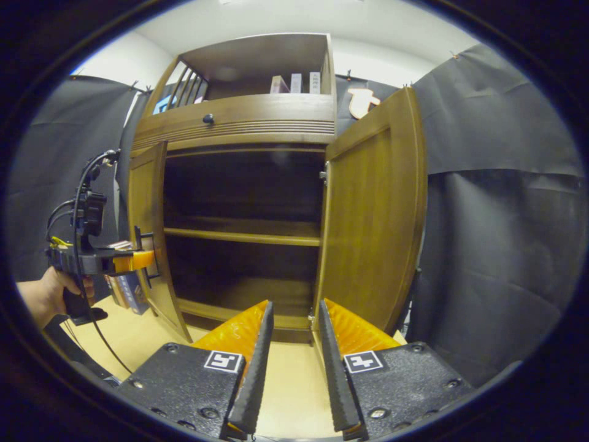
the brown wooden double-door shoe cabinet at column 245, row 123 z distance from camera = 362 mm
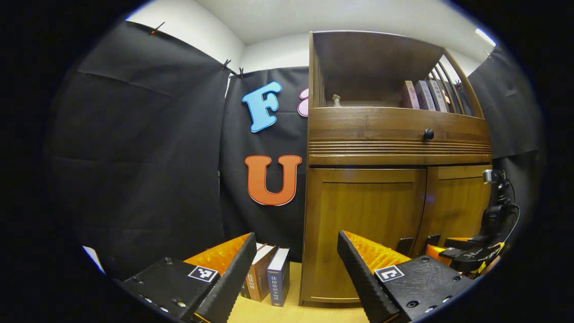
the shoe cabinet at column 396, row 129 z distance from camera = 289 mm
